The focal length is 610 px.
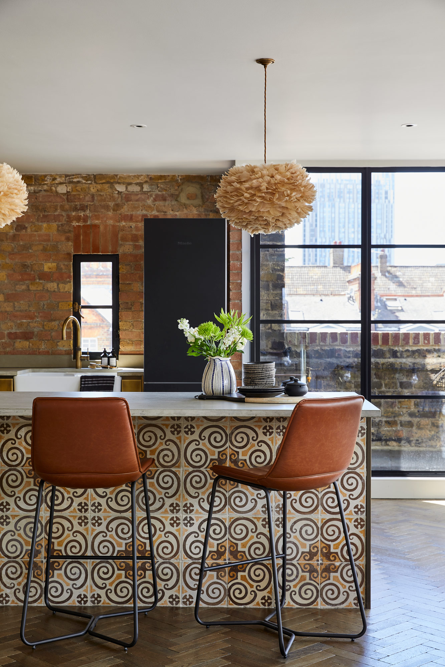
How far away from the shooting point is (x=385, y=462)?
512cm

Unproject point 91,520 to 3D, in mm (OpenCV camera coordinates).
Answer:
(-647, 923, 2990)

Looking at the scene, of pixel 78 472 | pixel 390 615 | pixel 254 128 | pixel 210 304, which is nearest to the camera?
pixel 78 472

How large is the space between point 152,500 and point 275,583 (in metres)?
0.79

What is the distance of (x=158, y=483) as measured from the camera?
3.00m

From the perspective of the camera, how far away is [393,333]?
5.14 meters

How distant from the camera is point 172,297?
493 cm

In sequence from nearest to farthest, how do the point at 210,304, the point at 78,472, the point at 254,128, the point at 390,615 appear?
the point at 78,472 → the point at 390,615 → the point at 254,128 → the point at 210,304

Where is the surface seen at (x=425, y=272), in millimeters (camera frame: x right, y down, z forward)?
(1728, -518, 5152)

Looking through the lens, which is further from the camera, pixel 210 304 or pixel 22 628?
pixel 210 304

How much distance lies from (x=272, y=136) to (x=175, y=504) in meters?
2.74

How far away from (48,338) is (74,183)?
1.45 meters

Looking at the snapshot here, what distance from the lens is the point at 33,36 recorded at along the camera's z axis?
2.79 metres

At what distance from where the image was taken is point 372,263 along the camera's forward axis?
202 inches

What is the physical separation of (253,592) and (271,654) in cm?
45

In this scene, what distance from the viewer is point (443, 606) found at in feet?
9.80

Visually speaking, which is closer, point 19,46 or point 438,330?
point 19,46

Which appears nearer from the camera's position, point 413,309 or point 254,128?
point 254,128

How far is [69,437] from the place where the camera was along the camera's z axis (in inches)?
95.7

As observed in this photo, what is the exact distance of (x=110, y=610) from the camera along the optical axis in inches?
115

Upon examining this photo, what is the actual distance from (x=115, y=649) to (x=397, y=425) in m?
3.26

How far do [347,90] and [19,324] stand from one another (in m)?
3.64

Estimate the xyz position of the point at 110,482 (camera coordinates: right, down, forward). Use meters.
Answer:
(-0.46, 0.61, 2.50)
